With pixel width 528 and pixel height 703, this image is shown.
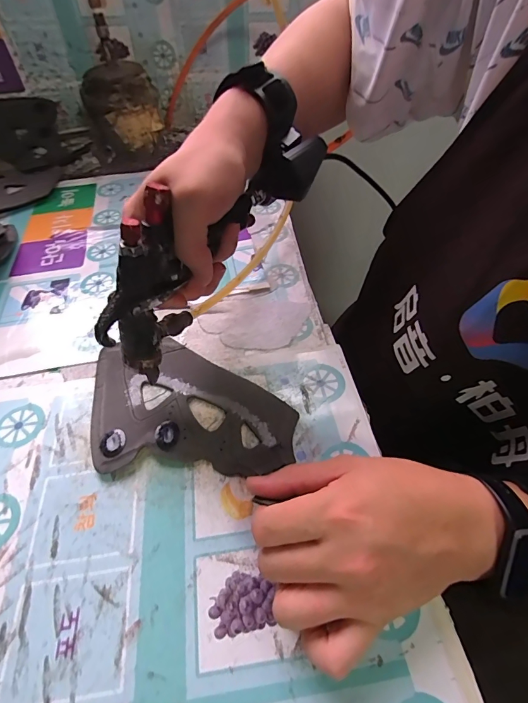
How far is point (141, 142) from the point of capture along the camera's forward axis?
24.83 inches

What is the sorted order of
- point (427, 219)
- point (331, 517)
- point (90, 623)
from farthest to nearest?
point (427, 219)
point (90, 623)
point (331, 517)

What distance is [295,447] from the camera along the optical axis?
29.9cm

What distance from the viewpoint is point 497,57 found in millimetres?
219

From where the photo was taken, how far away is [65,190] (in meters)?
0.589

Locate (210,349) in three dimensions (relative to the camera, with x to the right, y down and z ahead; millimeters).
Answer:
(-51, -2, 366)

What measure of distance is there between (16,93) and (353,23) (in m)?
0.623

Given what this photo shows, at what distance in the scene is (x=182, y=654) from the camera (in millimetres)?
219

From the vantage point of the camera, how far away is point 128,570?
0.248 metres

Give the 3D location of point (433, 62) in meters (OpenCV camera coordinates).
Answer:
(0.126, -0.214, 0.282)

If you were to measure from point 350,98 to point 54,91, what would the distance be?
0.595m

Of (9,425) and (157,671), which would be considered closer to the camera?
(157,671)

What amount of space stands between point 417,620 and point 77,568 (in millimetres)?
217

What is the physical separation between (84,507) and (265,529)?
0.478 feet

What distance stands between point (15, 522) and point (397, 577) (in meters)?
0.258

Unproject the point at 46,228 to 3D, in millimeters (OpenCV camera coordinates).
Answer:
(-300, -169, 523)

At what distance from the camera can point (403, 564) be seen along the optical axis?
0.205 m

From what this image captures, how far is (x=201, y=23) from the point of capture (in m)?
0.637

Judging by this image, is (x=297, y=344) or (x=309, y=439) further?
(x=297, y=344)

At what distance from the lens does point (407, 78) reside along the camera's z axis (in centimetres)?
30.6

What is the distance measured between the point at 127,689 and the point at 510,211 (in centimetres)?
35.2

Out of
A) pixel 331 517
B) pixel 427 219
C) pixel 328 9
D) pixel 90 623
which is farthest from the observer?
pixel 328 9

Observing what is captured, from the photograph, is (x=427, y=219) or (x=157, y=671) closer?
(x=157, y=671)
